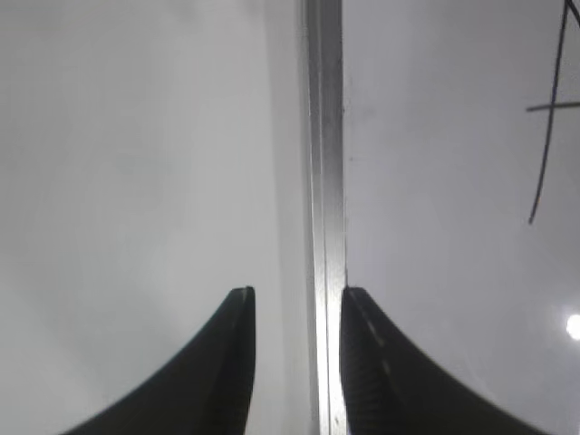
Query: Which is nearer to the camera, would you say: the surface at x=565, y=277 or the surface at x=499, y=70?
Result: the surface at x=499, y=70
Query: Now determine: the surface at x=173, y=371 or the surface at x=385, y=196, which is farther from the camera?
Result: the surface at x=385, y=196
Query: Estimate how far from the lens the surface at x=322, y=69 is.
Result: about 0.211m
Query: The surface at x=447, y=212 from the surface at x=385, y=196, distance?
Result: about 0.035m
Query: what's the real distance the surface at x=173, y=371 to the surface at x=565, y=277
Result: about 0.244m
